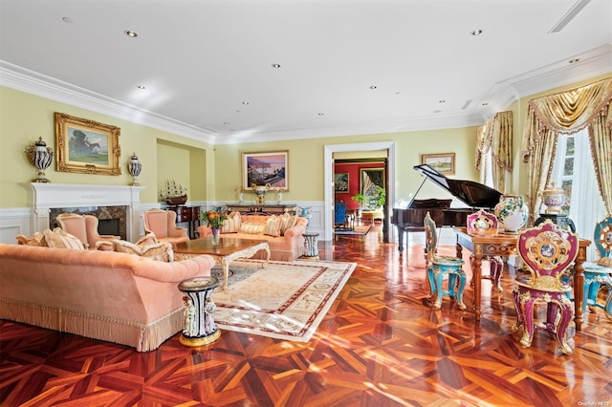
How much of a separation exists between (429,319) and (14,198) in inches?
235

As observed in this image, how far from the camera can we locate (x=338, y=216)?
10.0 m

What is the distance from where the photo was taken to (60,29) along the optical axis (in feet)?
10.2

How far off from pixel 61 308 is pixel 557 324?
174 inches

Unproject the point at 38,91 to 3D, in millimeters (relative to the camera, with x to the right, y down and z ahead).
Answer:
(-4250, -1786, 4570)

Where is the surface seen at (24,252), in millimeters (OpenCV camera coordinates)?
(-2472, 432, 2523)

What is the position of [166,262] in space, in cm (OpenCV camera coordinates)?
(-126, 53, 261)

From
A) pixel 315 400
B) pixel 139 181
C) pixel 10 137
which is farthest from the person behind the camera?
pixel 139 181

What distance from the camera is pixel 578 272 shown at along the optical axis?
8.82 feet

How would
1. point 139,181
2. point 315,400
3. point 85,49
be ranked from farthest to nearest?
point 139,181 → point 85,49 → point 315,400

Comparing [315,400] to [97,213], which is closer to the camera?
[315,400]

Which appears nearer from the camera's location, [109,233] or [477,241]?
[477,241]

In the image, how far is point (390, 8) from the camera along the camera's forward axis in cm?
275

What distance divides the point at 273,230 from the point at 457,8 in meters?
4.16

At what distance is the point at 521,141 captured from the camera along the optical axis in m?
4.65

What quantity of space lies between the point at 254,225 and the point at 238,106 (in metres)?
2.47

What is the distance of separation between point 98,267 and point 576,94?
230 inches

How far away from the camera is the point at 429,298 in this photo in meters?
3.38

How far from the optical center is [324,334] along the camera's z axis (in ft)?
8.43

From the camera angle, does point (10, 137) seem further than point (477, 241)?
Yes

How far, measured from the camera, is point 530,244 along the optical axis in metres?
2.33

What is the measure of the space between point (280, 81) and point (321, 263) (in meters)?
3.14

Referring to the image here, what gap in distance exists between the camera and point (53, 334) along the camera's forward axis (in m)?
2.61
